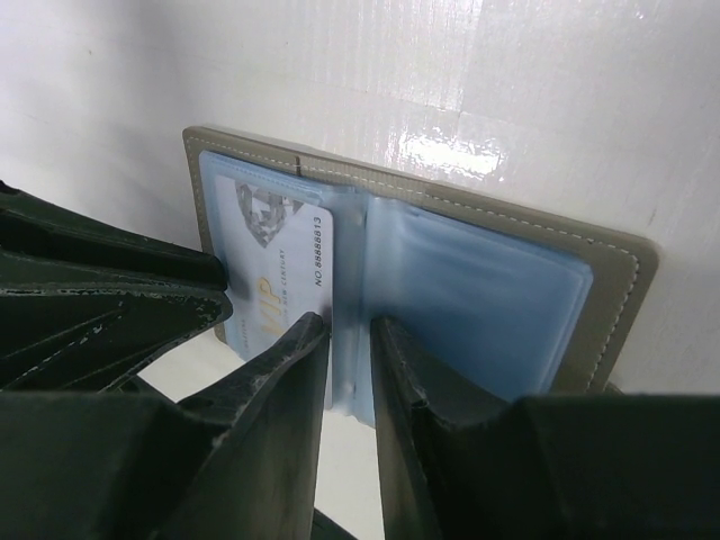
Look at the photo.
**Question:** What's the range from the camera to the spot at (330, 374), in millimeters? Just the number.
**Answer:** 163

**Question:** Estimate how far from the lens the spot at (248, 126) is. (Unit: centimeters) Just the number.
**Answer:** 15.3

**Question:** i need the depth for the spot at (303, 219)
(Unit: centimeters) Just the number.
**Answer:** 14.4

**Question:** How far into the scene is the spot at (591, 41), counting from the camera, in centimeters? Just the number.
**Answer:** 9.0

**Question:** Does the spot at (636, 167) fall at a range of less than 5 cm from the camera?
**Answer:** no

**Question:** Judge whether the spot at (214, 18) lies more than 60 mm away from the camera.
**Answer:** yes

